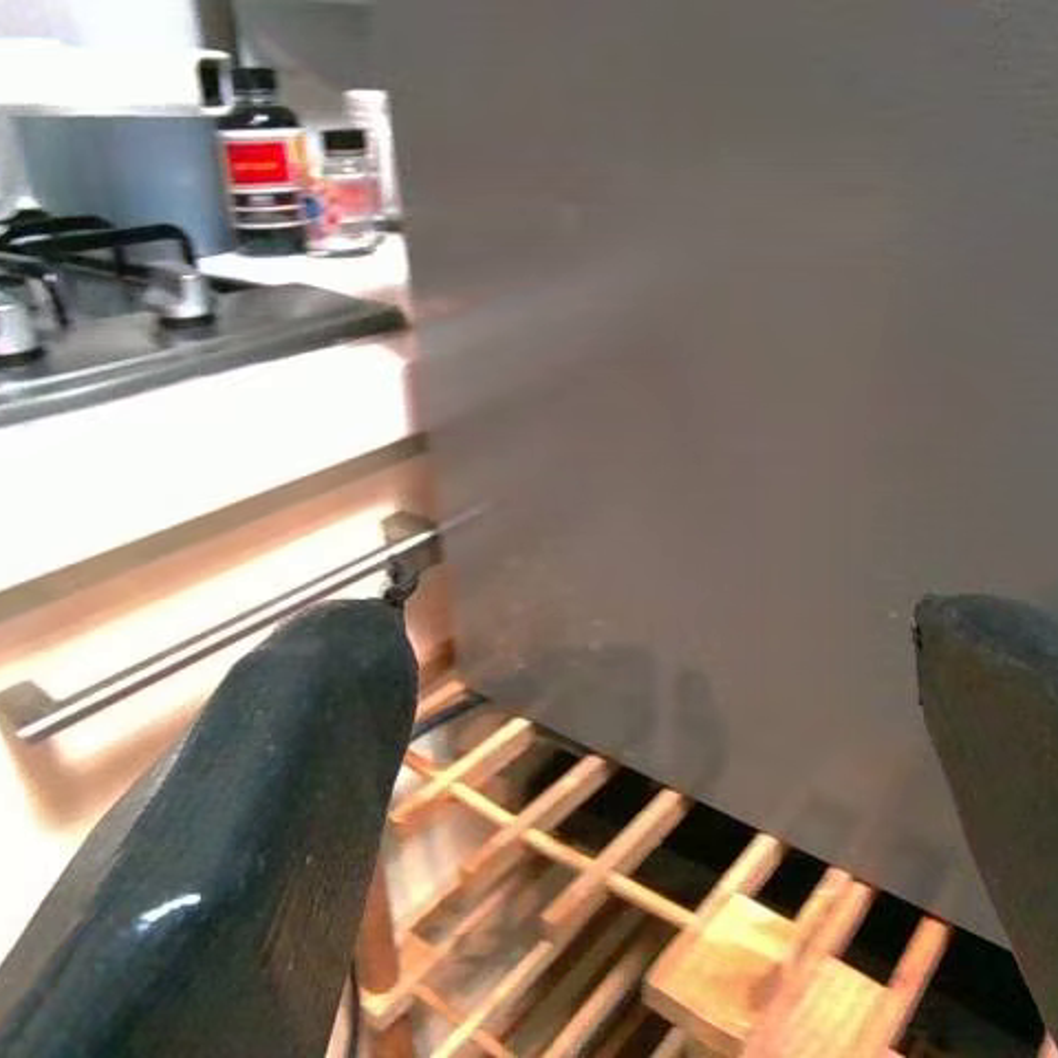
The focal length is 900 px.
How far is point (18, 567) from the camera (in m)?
0.31
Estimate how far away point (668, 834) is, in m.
0.40
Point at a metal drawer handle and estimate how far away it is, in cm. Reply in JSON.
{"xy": [31, 715], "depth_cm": 31.3}
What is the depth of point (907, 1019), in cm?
31.2
